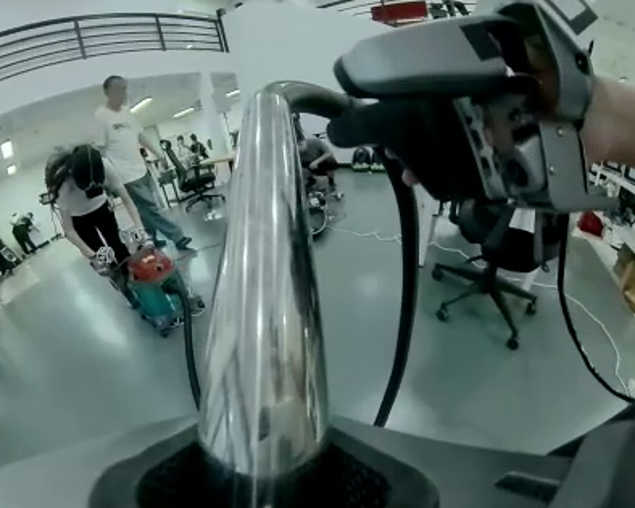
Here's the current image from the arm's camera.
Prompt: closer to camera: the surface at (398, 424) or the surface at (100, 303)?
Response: the surface at (398, 424)

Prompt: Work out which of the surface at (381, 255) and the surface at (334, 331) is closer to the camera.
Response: the surface at (334, 331)

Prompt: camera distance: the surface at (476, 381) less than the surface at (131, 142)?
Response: yes

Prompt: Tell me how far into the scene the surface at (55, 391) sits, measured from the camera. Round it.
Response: 0.8 metres

